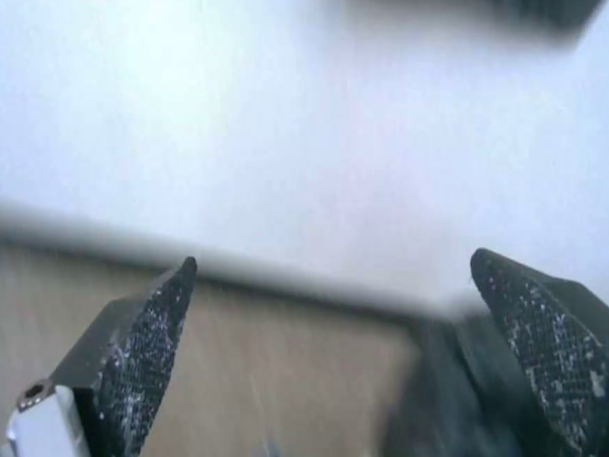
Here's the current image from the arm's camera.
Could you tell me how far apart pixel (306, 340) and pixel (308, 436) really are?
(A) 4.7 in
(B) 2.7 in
(A)

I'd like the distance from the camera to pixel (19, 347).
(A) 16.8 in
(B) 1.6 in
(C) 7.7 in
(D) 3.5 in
(A)

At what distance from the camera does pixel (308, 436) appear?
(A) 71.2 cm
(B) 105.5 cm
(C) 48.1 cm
(C)

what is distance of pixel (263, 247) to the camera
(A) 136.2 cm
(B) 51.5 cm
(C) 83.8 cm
(B)

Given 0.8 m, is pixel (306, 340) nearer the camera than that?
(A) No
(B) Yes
(B)

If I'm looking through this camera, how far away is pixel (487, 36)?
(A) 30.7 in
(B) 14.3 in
(B)

